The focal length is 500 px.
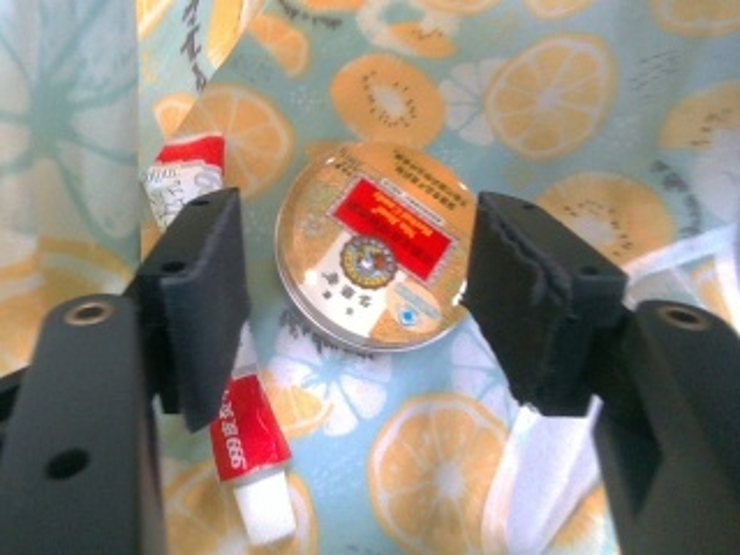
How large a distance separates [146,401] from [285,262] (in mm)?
91

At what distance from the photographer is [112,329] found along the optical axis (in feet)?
0.23

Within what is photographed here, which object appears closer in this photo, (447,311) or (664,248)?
(447,311)

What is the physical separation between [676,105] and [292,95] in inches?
5.41

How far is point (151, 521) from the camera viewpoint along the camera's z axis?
0.05m

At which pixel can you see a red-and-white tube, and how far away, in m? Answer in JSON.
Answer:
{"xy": [246, 431], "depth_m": 0.133}

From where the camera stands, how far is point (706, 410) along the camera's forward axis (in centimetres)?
6.4

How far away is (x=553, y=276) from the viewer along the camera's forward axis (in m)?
0.09

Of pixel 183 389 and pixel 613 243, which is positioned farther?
pixel 613 243

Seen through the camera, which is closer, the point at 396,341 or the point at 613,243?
the point at 396,341

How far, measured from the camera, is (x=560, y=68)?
0.679 ft

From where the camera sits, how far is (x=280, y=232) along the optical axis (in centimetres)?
15.5

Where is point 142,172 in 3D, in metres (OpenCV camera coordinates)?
(-0.075, -0.035, 0.158)

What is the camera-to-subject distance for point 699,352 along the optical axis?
74 mm

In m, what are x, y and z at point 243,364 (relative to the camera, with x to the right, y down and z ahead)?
(-0.036, 0.025, 0.140)

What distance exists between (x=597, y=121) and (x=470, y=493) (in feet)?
0.47

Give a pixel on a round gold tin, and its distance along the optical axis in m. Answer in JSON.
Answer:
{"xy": [371, 246], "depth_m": 0.159}

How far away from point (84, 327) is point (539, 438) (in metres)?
0.16

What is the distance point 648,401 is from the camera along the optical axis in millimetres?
73
